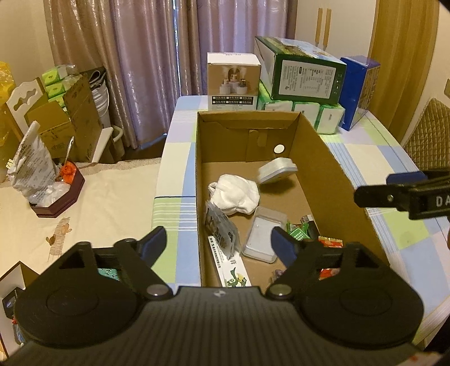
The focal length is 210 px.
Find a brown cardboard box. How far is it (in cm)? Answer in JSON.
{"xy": [236, 142], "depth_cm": 43.8}
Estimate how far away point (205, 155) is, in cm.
46.0
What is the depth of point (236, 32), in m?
1.168
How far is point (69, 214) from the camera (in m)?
0.685
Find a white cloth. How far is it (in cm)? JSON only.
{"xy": [233, 193], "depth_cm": 35.6}
